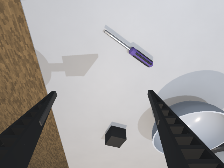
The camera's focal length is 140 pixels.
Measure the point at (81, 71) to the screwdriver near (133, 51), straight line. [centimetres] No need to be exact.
They're about 10 centimetres apart.
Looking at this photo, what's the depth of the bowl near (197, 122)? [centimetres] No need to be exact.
Around 35 centimetres.
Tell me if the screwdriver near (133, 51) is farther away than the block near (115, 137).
no
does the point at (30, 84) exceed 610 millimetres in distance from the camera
yes
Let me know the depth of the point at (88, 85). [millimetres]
Roughly 285 millimetres from the viewpoint.
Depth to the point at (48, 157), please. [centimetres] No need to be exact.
About 221 centimetres.
